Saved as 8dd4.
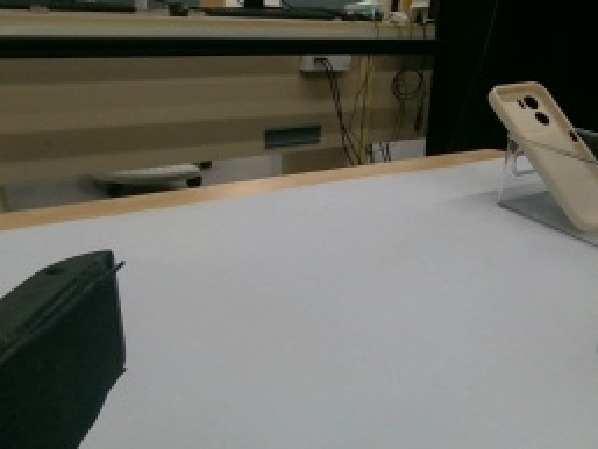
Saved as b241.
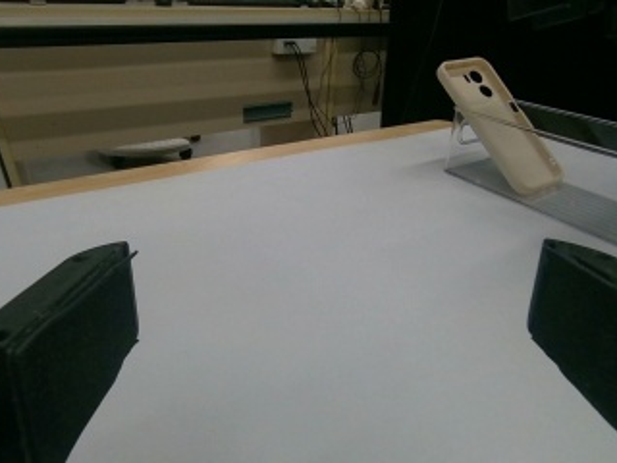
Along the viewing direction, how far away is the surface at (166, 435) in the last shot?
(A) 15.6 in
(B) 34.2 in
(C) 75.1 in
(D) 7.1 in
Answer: D
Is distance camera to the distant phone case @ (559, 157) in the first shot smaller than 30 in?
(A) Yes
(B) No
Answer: A
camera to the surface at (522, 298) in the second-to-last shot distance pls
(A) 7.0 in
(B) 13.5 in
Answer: B
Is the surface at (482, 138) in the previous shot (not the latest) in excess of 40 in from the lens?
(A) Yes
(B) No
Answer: A
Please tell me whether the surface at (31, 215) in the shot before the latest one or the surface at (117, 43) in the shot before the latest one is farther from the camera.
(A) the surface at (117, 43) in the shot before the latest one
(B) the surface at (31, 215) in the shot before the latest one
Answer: A
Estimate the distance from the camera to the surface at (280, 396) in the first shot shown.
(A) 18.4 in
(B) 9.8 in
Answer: B
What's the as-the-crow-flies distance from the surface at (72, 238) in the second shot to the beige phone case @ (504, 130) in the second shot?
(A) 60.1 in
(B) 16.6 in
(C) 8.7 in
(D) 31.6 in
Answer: B
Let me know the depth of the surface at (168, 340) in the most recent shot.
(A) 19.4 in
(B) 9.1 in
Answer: B
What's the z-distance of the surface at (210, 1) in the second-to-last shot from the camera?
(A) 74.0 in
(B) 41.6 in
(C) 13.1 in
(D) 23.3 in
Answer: A
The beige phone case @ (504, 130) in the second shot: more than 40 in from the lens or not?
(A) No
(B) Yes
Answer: A
